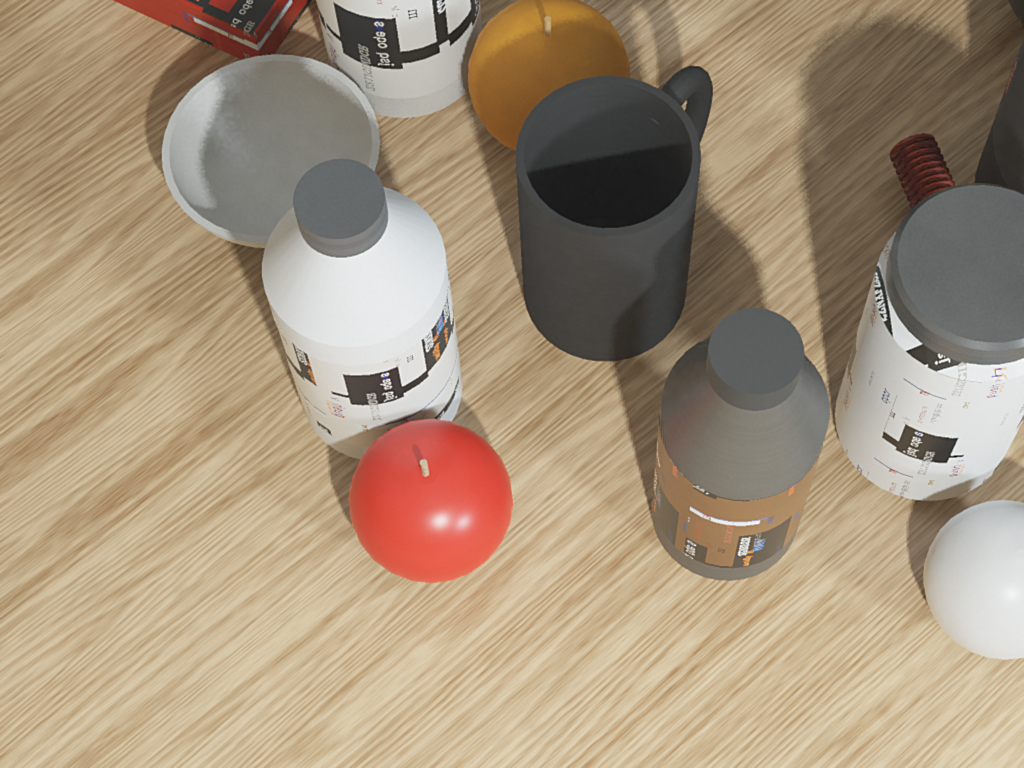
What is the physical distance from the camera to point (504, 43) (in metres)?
0.76

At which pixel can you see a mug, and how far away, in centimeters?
(610, 181), 76.2 centimeters

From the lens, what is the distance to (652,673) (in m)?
0.71

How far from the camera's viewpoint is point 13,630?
0.73m

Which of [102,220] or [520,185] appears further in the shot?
[102,220]

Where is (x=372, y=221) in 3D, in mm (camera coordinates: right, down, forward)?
(-45, -52, 625)

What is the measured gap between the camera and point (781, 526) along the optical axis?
27.08 inches

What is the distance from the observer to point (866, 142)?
0.80m

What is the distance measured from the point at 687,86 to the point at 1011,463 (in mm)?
192

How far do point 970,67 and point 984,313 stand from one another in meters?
0.23

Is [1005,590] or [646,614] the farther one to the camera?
[646,614]

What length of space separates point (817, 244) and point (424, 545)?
0.21 metres

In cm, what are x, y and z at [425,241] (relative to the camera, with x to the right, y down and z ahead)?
(-3.0, -4.9, 66.3)

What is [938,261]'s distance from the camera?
62.9 centimetres

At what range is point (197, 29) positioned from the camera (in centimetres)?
82.7

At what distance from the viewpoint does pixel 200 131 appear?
2.618 feet

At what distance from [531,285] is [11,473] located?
0.707ft
